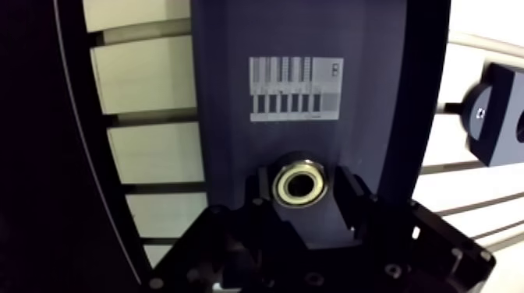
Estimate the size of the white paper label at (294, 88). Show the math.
Physical size ~ 5.0 cm
Opposite edges: (249, 88), (341, 88)
Apparent size = 341 - 249 = 92 px
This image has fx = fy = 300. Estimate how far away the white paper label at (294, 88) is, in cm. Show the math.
Distance from the camera = focal length * physical size / apparent size = 300 * 5.0 / 92 = 16.3 cm
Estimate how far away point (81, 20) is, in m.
0.133
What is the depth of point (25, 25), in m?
0.126
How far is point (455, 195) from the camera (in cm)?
21.3
